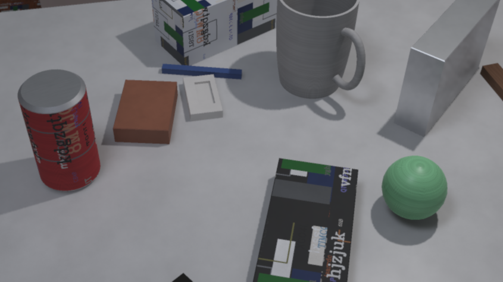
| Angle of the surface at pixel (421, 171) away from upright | 79 deg |
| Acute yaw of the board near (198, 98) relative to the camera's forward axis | 13 deg |
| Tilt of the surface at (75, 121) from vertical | 0 deg |
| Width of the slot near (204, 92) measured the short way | 2 cm |
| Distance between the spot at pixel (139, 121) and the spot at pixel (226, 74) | 15 cm |
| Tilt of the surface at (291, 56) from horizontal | 87 deg |
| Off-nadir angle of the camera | 45 deg |
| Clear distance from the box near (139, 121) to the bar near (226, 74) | 4 cm |
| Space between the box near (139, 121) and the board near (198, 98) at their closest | 1 cm |
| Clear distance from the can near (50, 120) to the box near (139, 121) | 3 cm |
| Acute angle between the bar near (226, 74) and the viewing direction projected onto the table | 86 deg |
